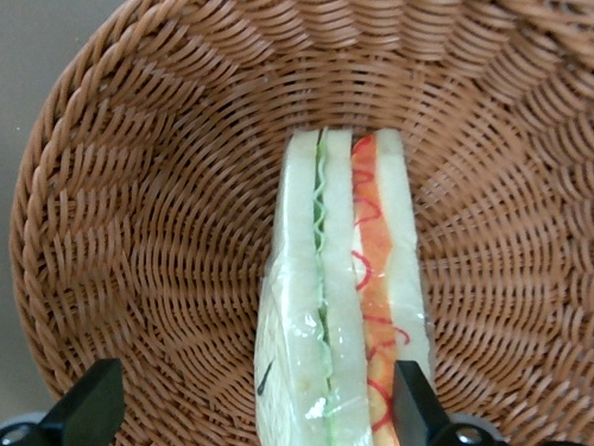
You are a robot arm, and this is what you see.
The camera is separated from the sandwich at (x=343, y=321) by 6 inches.
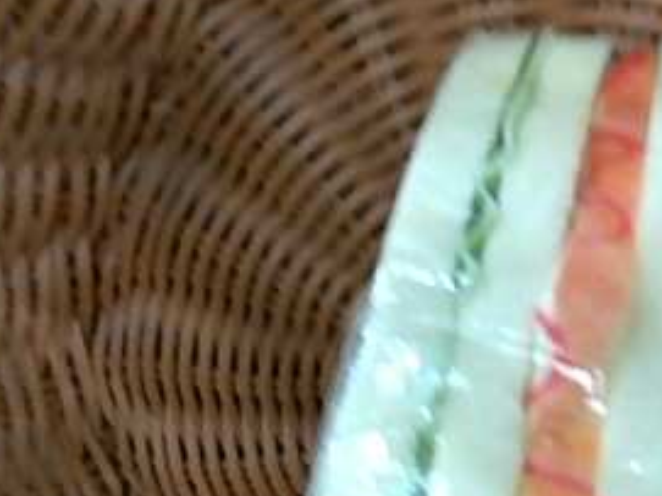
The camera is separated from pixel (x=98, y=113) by 8 inches.
